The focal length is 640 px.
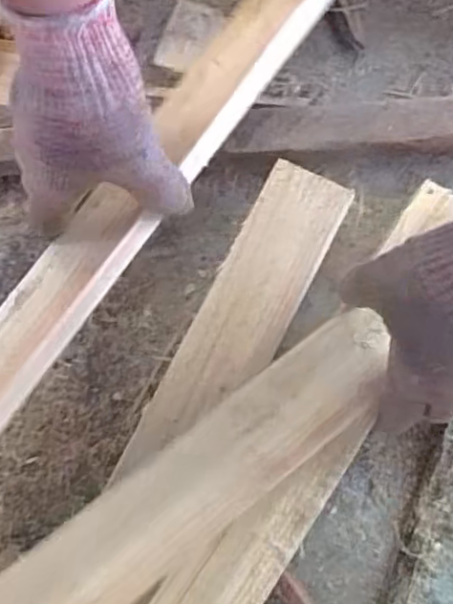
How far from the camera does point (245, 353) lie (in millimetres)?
447

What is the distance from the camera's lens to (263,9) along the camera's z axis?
0.457 metres

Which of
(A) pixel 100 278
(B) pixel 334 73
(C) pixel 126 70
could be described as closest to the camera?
(C) pixel 126 70

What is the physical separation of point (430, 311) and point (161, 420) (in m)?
0.197

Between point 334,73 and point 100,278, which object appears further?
point 334,73

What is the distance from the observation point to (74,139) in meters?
0.347

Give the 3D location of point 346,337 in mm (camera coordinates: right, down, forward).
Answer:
(80, 24, 425)

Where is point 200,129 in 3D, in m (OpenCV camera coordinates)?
(-0.017, -0.113, 0.420)

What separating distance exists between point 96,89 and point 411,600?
0.376 metres

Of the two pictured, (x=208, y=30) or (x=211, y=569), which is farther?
(x=208, y=30)

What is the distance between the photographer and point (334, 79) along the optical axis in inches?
20.32

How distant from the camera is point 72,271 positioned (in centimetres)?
39.4

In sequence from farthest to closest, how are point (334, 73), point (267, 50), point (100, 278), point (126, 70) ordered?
point (334, 73), point (267, 50), point (100, 278), point (126, 70)

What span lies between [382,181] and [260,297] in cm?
14.1

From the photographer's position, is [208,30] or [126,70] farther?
[208,30]

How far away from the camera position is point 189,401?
442 mm

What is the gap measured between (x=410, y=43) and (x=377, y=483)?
0.351 metres

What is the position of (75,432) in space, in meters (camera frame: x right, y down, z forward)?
(-0.110, 0.095, 0.466)

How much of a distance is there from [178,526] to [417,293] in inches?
8.05

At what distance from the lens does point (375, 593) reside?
16.67 inches

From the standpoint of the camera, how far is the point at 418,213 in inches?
18.62

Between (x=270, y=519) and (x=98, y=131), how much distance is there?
0.267 meters

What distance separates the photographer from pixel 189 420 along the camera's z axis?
439 millimetres
